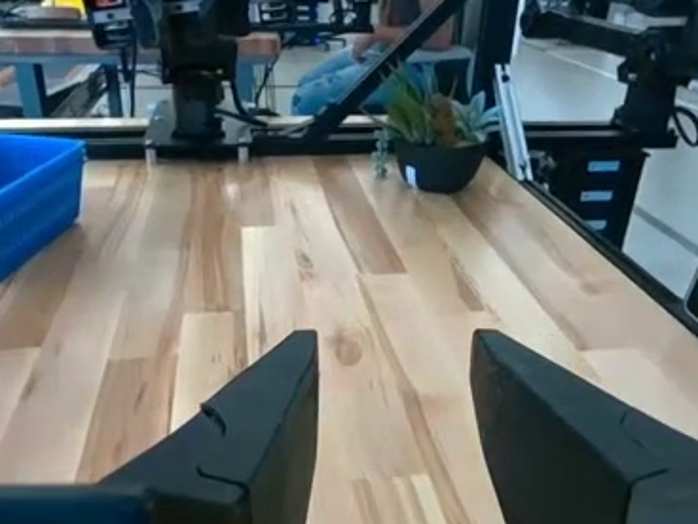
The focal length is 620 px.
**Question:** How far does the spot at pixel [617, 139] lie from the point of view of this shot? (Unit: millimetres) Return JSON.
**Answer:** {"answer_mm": 847}

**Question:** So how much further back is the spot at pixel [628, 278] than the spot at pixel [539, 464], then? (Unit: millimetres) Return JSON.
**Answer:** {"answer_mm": 440}

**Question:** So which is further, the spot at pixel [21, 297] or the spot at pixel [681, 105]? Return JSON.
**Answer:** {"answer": "spot at pixel [681, 105]"}

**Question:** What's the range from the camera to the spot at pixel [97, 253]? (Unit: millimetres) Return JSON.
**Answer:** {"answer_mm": 527}

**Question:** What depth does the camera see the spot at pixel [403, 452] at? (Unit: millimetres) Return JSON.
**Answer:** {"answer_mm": 334}

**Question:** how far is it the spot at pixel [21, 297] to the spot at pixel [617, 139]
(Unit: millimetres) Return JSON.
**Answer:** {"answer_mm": 755}

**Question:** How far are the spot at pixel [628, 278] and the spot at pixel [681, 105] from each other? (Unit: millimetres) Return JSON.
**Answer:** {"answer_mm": 468}

